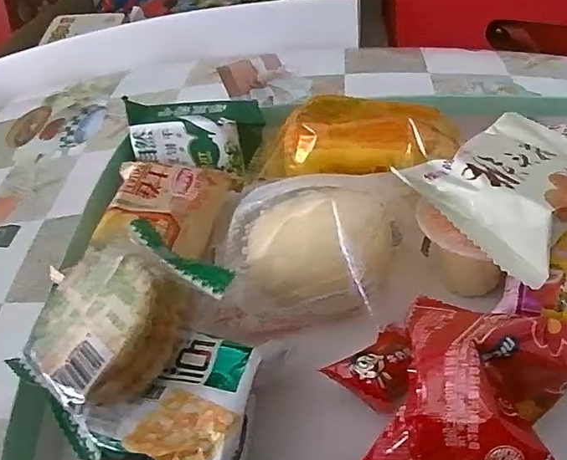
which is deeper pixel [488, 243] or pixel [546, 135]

Pixel [546, 135]

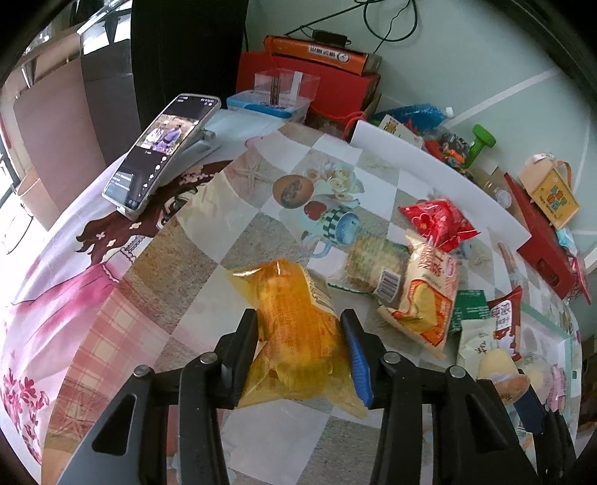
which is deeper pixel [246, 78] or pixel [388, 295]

Pixel [246, 78]

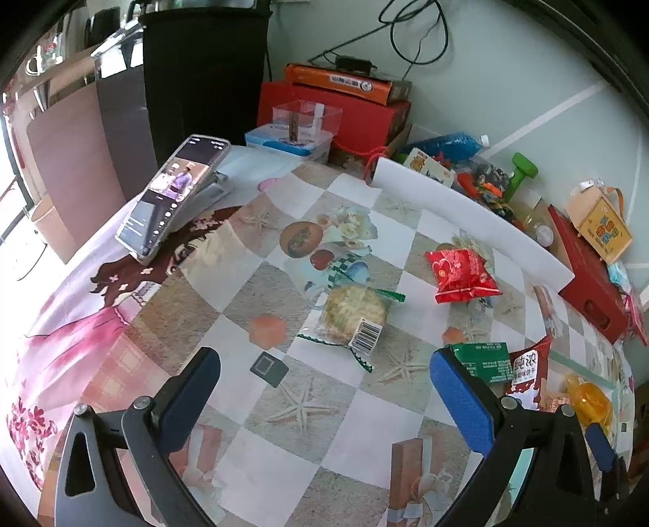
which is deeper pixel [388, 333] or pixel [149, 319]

Pixel [388, 333]

